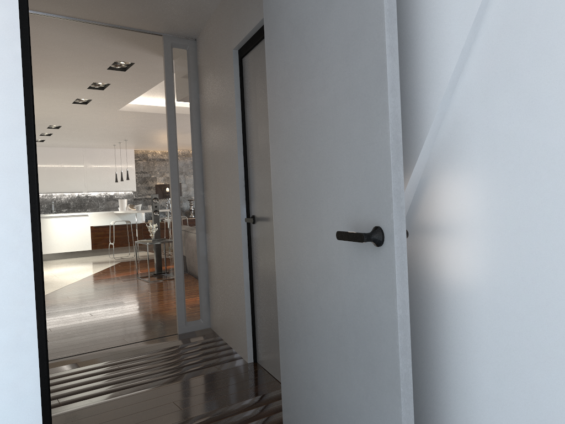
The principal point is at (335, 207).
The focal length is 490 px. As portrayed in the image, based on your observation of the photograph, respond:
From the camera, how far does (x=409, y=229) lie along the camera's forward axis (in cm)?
158

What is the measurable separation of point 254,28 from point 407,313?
2.12m

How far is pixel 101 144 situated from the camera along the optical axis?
35.6 feet

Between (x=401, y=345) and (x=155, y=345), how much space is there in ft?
9.77

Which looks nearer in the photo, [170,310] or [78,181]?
[170,310]

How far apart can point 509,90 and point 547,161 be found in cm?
21

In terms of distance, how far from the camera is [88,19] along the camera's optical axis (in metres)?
3.64

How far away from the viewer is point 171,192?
404 centimetres

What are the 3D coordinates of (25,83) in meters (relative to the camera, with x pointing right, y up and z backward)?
(-1.01, 0.40, -1.58)

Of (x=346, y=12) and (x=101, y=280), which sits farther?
(x=101, y=280)

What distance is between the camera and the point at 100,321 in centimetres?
465

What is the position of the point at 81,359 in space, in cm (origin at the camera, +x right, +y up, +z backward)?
(-183, -110, -349)

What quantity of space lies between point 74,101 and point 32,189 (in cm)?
563

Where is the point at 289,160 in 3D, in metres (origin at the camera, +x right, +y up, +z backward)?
(-0.19, 0.19, -1.97)

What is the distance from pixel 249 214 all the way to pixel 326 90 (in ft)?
5.69

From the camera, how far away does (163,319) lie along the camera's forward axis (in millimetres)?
4623

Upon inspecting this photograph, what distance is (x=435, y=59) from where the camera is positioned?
136cm

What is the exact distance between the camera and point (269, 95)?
213cm

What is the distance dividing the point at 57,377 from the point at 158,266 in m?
4.74

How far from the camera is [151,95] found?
7073 mm

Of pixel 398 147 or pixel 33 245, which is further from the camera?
pixel 33 245

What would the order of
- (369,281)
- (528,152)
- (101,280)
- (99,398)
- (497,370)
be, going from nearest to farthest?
(528,152) → (497,370) → (369,281) → (99,398) → (101,280)

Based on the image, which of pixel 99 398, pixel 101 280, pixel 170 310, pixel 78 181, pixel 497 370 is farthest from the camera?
pixel 78 181
